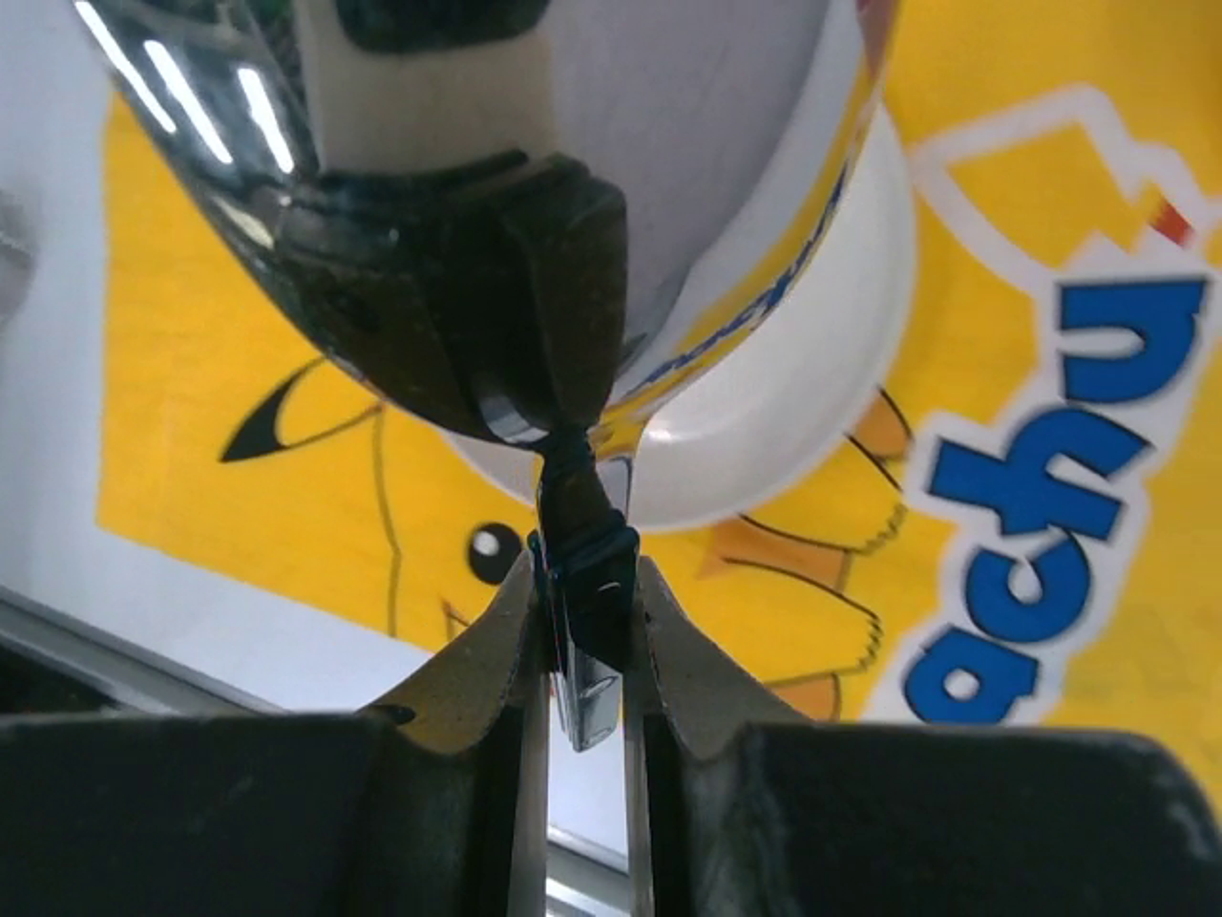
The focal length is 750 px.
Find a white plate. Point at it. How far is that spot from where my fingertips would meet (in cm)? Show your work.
Where the fingertips would meet: at (591, 567), depth ≈ 14.9 cm
White plate: at (739, 438), depth ≈ 28.9 cm
Forward = object depth − fingertip depth = 28.9 − 14.9 = 14.0 cm
Right of the fingertips ≈ 5.4 cm
Down from the fingertips ≈ -3.1 cm
Straight-line distance = √(forward² + right² + down²) = √(14.0² + 5.4² + (-3.1)²) = 15.3 cm
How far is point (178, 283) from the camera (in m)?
0.353
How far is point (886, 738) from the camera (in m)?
0.034
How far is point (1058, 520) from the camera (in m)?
0.271
